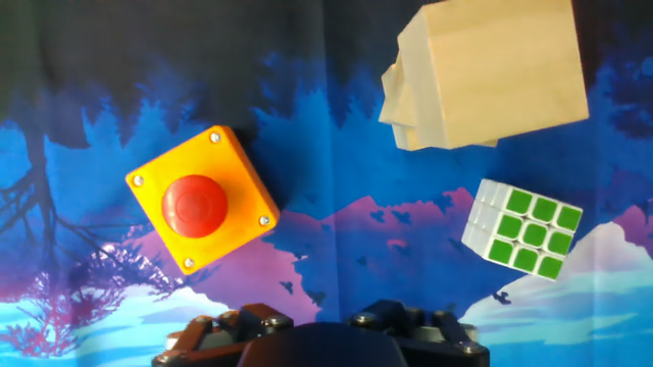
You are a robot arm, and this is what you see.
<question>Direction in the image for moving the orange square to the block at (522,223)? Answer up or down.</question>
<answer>down</answer>
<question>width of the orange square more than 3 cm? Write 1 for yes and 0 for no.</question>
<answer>1</answer>
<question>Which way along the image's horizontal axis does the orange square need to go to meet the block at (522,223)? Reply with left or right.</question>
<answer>right</answer>
